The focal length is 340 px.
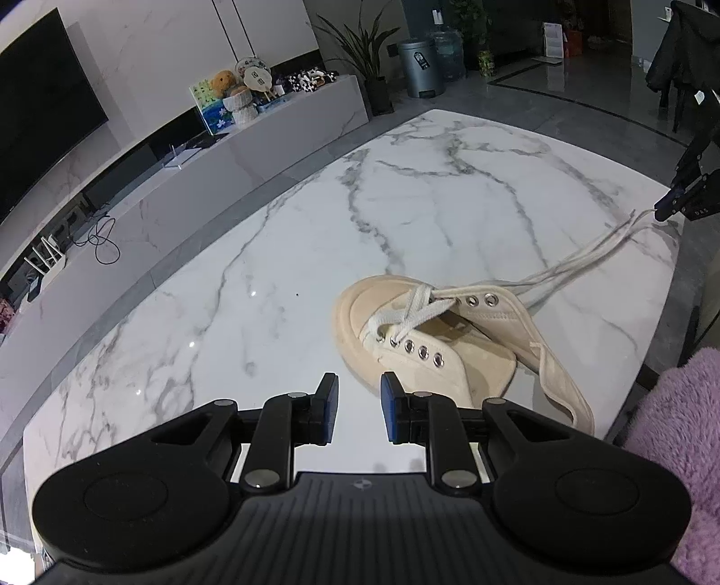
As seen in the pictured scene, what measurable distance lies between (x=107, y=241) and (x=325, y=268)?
1.289 meters

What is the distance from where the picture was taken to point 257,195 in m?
1.509

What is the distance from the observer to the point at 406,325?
23.1 centimetres

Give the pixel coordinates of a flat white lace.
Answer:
(419, 311)

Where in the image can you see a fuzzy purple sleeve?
(675,450)

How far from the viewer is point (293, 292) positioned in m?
0.409

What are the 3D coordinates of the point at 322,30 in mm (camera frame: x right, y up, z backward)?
(-221, 1571, -1483)

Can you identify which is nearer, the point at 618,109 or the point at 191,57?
the point at 191,57

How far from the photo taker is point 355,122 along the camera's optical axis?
1.710m

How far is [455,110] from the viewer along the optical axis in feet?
5.436

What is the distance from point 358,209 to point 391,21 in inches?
83.70

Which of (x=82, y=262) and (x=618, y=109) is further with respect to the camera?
(x=618, y=109)

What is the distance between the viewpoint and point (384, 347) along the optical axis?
0.241m

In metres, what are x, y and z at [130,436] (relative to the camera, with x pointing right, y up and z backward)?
(-0.291, -0.172, -0.326)

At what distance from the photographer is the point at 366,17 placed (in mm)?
1550

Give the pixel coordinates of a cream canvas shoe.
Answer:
(432, 342)

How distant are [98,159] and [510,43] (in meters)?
3.153

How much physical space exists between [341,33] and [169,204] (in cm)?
136.1

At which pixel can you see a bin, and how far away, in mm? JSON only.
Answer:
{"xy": [421, 63], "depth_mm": 1721}

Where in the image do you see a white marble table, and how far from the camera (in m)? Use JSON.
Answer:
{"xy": [288, 252], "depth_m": 0.464}

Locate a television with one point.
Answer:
[41,149]

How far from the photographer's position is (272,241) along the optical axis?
1.615 feet

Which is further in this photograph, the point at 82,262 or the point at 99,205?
the point at 99,205
